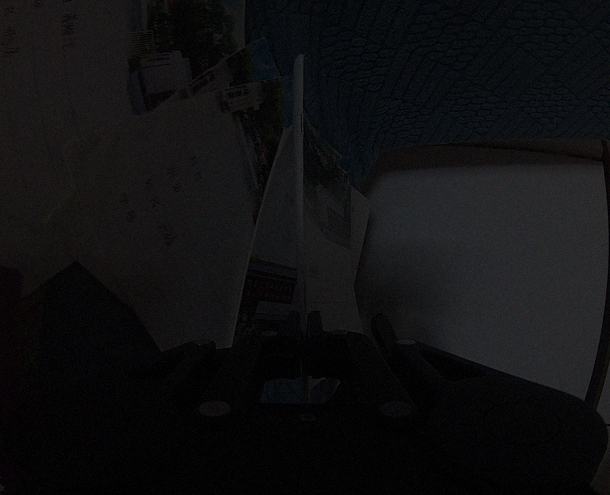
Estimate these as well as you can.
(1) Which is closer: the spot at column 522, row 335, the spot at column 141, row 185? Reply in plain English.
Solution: Of the spot at column 141, row 185 and the spot at column 522, row 335, the one nearer the lens is the spot at column 141, row 185.
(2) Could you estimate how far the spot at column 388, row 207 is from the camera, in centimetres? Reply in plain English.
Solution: The distance from the camera to the spot at column 388, row 207 is 45.3 cm.
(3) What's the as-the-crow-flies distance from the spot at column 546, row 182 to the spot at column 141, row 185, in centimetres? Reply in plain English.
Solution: The direct distance between the spot at column 546, row 182 and the spot at column 141, row 185 works out to 46.0 cm.
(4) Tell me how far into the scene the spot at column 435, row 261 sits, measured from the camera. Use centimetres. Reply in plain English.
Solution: By my estimate, the spot at column 435, row 261 is 40.0 cm from the camera.
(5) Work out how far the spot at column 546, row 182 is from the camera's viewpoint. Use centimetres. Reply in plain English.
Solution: The spot at column 546, row 182 is at a depth of 32.4 cm.
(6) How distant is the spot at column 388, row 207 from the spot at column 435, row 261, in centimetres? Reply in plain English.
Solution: The vector from the spot at column 435, row 261 to the spot at column 388, row 207 has a length of 10.9 cm.
